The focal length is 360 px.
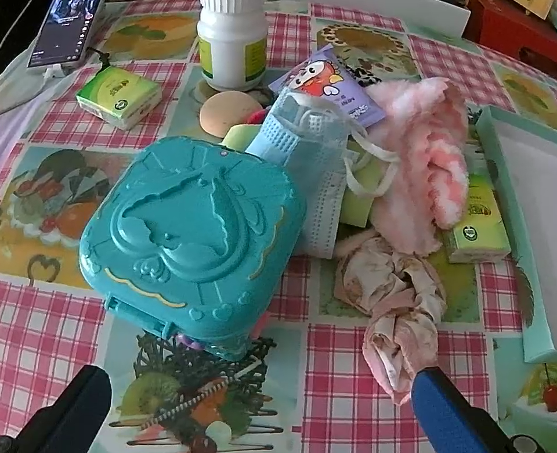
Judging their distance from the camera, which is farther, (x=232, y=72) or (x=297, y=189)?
(x=232, y=72)

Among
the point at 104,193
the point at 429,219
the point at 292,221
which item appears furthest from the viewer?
the point at 104,193

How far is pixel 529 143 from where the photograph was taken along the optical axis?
304 millimetres

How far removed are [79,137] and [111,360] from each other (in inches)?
7.49

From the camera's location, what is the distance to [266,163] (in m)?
0.150

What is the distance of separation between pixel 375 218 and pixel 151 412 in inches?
6.66

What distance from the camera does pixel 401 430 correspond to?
168 millimetres

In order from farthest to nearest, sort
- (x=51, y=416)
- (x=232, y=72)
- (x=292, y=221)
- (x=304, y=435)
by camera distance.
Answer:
(x=232, y=72) → (x=304, y=435) → (x=292, y=221) → (x=51, y=416)

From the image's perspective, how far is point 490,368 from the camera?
0.189 m

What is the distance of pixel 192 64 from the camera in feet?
1.071

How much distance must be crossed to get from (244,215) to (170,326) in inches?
1.92

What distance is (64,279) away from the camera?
0.653ft

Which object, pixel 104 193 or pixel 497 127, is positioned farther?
pixel 497 127

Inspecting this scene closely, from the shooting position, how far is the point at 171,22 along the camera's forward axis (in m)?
0.371

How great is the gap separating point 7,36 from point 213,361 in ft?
1.912

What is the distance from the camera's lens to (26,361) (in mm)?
169

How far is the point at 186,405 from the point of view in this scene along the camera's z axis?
0.170 m

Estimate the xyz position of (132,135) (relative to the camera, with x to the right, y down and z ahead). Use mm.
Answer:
(-119, -78, 271)

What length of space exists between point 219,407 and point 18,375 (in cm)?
13.0

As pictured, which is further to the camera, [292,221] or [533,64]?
[533,64]

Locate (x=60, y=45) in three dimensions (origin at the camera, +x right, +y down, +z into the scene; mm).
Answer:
(-247, -221, 320)

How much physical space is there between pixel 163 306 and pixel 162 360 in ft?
0.280

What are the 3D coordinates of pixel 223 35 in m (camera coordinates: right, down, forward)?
(-0.041, -0.151, 0.249)
